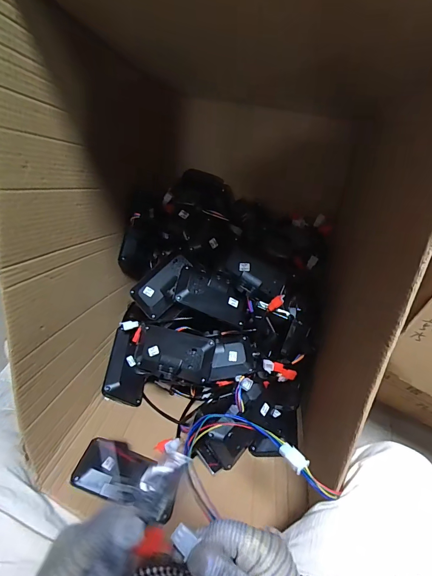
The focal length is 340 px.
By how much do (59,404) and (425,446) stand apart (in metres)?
0.81

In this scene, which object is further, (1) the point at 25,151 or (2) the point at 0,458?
(2) the point at 0,458

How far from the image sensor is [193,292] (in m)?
0.67

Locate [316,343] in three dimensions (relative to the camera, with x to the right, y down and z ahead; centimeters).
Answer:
(21.7, 11.9, 72.4)

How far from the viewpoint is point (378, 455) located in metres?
0.42

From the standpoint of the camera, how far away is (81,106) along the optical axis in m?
0.48

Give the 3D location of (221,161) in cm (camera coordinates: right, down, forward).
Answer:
(1.2, -29.2, 78.1)

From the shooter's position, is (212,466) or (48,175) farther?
(212,466)

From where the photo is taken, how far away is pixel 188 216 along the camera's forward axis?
0.74 m

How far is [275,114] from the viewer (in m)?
0.73

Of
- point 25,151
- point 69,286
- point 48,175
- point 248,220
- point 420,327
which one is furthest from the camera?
point 248,220

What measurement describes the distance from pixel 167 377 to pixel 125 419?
0.377ft

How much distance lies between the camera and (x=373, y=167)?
68.6 cm

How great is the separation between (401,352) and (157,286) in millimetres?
471

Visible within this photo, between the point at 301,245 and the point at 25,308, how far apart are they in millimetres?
558

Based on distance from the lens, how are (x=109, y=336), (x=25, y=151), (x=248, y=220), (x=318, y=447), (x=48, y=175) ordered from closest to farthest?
(x=25, y=151), (x=48, y=175), (x=318, y=447), (x=109, y=336), (x=248, y=220)

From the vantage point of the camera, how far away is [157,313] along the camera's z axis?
0.72 metres

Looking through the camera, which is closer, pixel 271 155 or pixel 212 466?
pixel 212 466

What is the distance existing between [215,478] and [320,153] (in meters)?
0.68

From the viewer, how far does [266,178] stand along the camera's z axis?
78.6 centimetres

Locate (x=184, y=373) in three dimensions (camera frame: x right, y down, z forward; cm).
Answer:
(-6.2, 17.0, 67.4)

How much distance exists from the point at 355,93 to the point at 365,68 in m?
0.04

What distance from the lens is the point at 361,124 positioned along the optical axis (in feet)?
2.21
